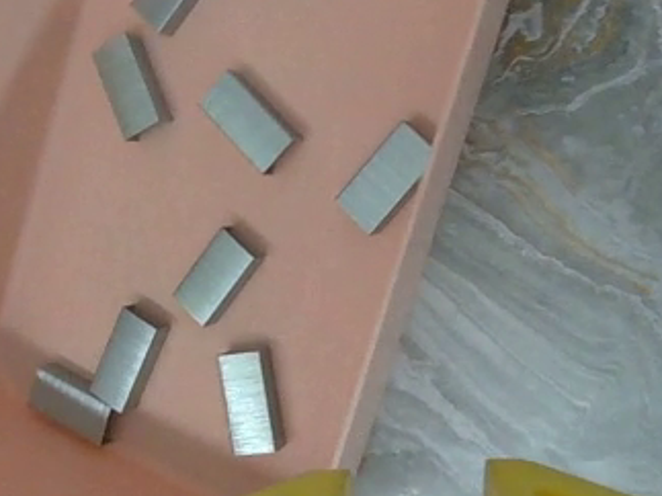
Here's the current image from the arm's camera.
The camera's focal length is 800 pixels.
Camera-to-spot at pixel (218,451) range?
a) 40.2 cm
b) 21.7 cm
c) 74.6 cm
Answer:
b)
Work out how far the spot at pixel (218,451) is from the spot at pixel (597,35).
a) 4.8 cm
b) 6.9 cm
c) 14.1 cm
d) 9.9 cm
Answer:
c)
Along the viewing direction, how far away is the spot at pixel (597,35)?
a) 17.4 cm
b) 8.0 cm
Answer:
a)
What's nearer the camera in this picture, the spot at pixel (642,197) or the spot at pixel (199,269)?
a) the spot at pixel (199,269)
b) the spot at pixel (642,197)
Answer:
b)
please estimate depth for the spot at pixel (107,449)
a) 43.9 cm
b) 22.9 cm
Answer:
b)
